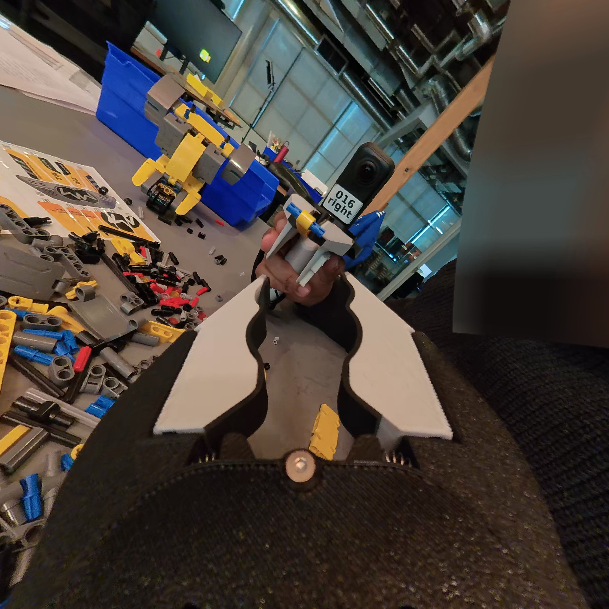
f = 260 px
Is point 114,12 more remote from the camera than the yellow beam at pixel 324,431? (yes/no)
Yes.
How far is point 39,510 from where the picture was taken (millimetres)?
Around 97 millimetres.
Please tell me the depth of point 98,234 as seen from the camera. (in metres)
Around 0.221 metres.
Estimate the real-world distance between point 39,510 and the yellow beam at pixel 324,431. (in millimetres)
Around 185 millimetres.
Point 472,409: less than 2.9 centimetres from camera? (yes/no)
No.
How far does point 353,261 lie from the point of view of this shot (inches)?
Around 82.5 inches.
